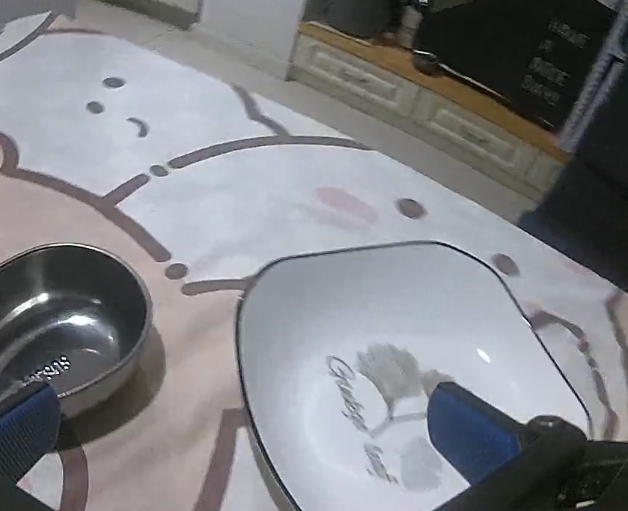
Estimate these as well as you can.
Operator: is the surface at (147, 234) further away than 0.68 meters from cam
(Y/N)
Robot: N
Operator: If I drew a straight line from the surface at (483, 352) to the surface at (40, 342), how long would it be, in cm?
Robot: 27 centimeters
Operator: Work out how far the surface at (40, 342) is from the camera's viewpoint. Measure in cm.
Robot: 26 centimeters
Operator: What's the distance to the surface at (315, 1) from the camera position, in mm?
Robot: 1900 millimeters
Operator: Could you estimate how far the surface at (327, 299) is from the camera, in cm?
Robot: 34 centimeters
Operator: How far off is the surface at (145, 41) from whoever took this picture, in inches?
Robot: 78 inches
